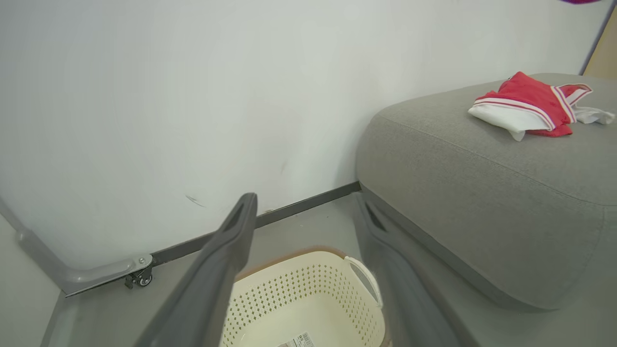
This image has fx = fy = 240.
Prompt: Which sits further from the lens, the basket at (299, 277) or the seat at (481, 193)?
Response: Comparing the basket at (299, 277) and the seat at (481, 193), the more distant object is the basket.

